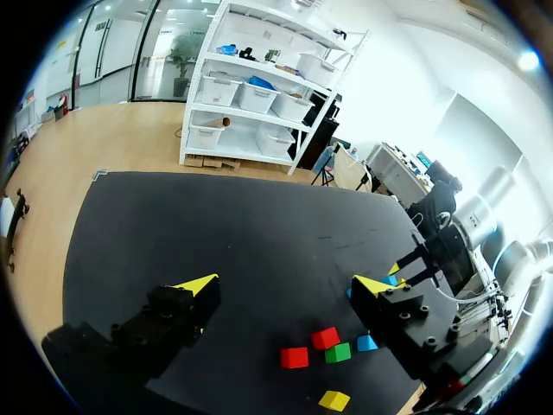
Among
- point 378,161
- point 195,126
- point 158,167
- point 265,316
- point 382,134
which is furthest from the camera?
point 378,161

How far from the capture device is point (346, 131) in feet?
8.315

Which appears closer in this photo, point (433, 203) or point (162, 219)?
point (162, 219)

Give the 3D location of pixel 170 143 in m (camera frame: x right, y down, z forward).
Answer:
(-1.196, -0.706, 1.541)

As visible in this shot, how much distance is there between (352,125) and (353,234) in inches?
101.82

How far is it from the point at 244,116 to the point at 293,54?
0.781 meters

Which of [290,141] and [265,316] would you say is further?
[290,141]

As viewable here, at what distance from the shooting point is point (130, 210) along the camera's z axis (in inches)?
9.71

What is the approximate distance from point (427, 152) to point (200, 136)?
149.45 inches

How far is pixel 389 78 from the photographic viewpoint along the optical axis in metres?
1.886

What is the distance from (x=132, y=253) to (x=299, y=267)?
0.975ft

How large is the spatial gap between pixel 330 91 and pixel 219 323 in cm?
171.0

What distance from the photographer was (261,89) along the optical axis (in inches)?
45.68

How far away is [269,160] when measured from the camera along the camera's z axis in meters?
1.744

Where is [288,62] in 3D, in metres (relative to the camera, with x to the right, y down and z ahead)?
(0.030, -1.345, 1.242)

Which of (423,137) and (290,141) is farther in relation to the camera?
(423,137)

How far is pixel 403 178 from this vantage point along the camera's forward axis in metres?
2.773

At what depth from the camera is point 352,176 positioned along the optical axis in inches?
53.87

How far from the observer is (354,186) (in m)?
1.358

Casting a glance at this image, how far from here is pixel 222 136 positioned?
63.11 inches

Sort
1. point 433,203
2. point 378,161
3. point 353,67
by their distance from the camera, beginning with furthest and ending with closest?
1. point 378,161
2. point 353,67
3. point 433,203

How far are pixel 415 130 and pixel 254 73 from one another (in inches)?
123.55

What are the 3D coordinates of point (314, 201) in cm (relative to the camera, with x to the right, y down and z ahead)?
(8.3, -2.8, 49.7)
